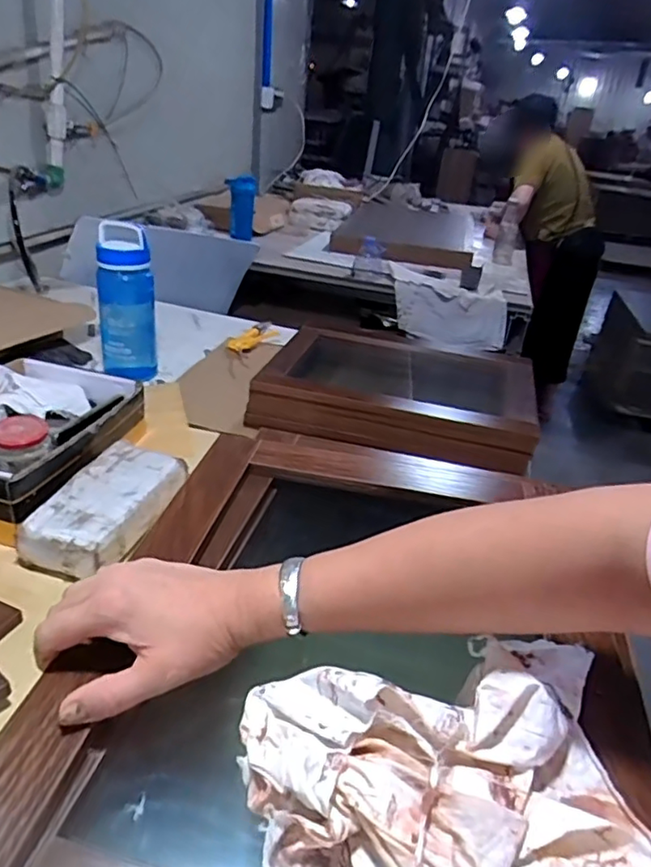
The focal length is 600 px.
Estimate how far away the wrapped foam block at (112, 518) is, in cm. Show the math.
Edge pixels: (40, 569), (169, 455)
True size ≈ 21.7 cm
Apparent size = √((169 - 40)² + (569 - 455)²) = 172 px
Distance = focal length · true size / apparent size = 600 · 21.7 / 172 = 75.7 cm
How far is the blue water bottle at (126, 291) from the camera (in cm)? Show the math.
Edge pixels: (122, 221), (128, 379)
True size ≈ 29.4 cm
Apparent size = √((128 - 122)² + (379 - 221)²) = 158 px
Distance = focal length · true size / apparent size = 600 · 29.4 / 158 = 111.6 cm
